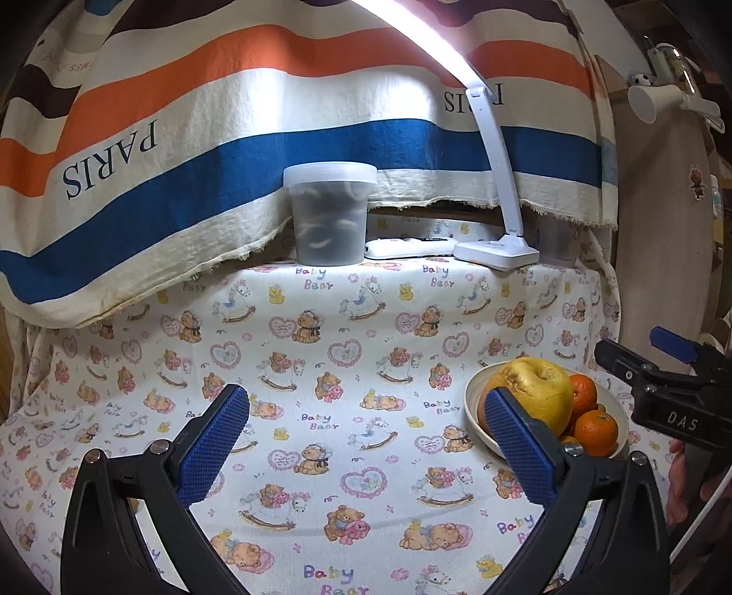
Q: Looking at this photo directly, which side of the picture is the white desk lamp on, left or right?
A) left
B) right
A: B) right
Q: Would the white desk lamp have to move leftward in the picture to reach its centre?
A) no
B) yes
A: B) yes
